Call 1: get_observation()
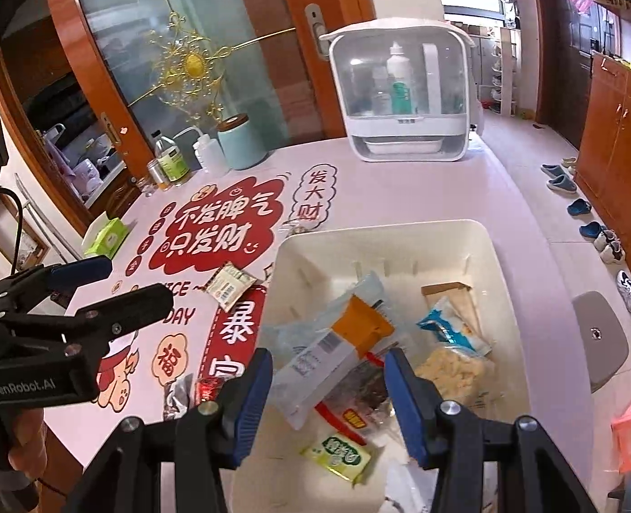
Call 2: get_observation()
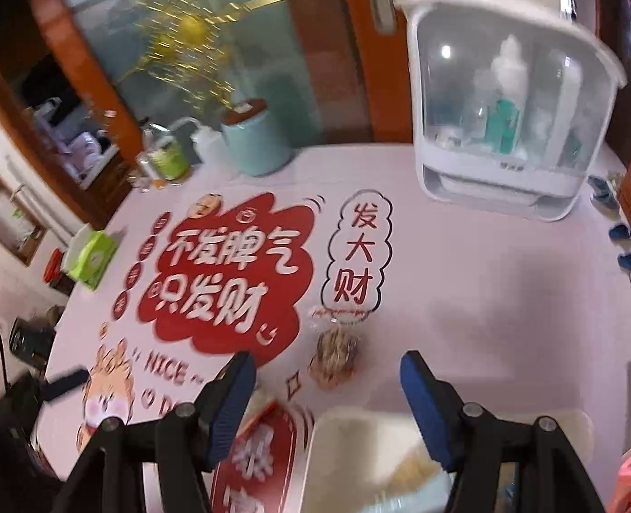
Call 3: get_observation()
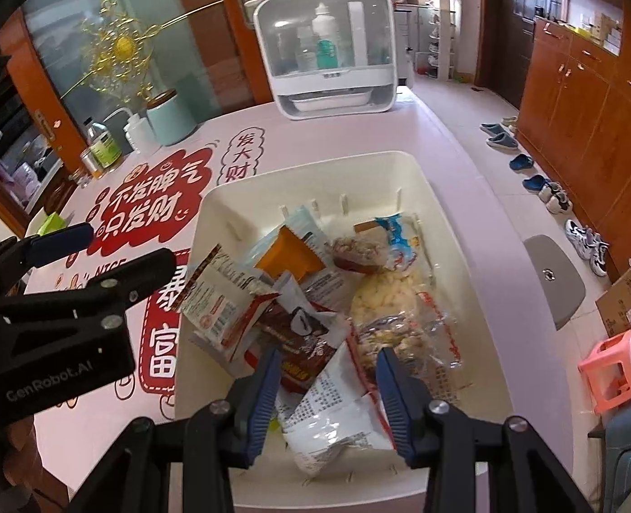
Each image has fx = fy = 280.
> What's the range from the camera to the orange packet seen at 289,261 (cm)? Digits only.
23.3
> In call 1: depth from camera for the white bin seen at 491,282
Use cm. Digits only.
24.5
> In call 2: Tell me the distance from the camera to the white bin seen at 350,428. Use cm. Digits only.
23.0
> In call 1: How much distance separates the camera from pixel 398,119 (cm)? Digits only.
44.9
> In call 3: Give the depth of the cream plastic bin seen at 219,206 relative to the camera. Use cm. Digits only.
31.6
